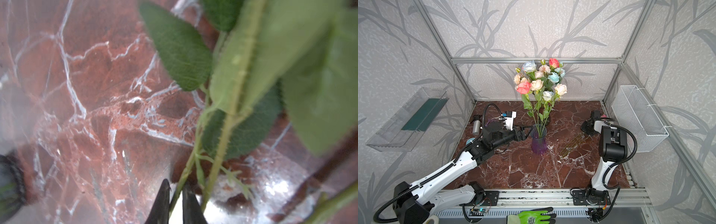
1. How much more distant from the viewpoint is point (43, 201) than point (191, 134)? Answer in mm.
96 millimeters
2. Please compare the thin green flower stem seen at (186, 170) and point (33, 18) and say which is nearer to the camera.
the thin green flower stem seen at (186, 170)
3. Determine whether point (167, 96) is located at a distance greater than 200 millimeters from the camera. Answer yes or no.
no
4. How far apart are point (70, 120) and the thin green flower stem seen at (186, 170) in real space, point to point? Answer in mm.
136 millimeters
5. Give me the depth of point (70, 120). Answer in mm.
139 millimeters
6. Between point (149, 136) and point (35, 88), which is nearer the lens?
point (149, 136)
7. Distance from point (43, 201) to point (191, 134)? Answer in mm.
253 millimeters
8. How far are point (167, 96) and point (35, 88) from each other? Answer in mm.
181 millimeters
